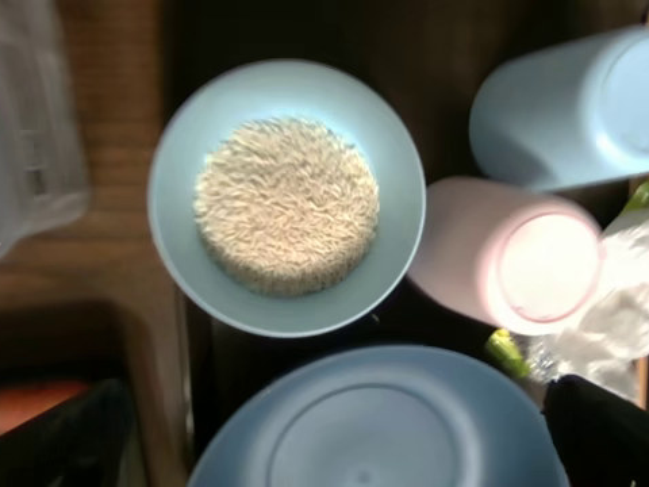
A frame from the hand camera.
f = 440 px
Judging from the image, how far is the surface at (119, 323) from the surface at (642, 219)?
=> I get 28.8 cm.
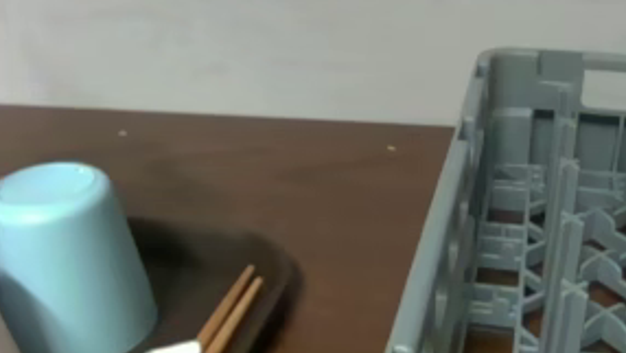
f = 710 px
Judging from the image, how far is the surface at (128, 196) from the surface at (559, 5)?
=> I get 35.2 cm.
